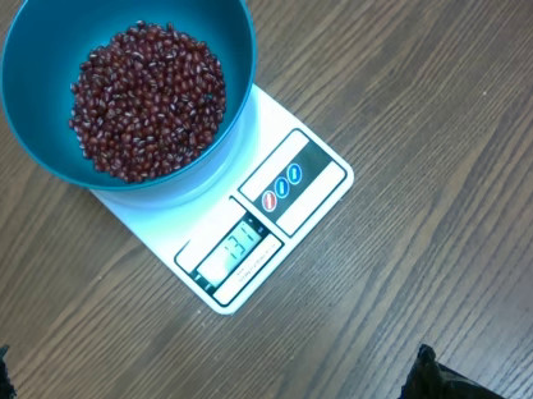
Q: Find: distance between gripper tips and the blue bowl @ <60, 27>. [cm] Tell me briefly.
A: 29.6 cm from the fingertips.
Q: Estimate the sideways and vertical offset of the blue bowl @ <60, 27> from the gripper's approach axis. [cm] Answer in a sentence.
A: It's 11.2 cm left and 7.3 cm up in the gripper's frame.
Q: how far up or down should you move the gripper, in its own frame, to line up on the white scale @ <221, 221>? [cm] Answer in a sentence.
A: It's 6.3 cm down in the gripper's frame.
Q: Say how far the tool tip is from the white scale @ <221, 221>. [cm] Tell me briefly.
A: 23.0 cm away.
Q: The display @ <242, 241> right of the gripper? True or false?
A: True
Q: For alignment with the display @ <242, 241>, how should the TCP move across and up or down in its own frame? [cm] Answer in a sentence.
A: In the gripper frame, pointing the fingers straight at the display @ <242, 241> calls for a shift of 2.2 cm right and 7.6 cm down.
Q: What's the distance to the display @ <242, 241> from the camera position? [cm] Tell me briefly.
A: Estimated at 32.1 cm.
